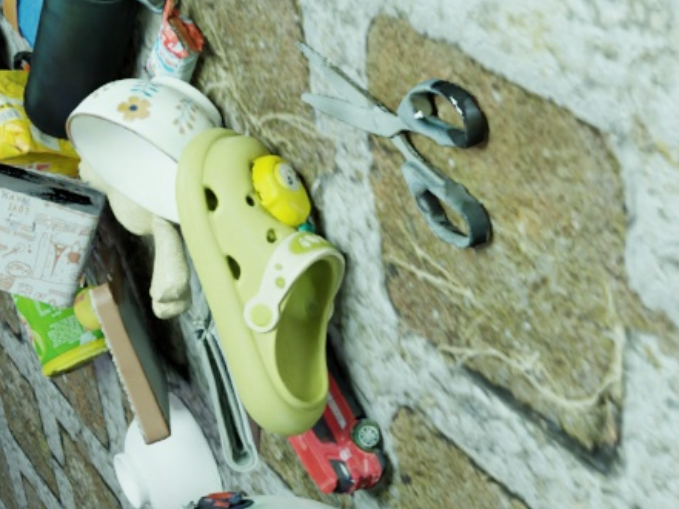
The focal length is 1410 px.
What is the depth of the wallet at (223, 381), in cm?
94.5
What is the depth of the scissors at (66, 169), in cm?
129.1
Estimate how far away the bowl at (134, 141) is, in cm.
92.3
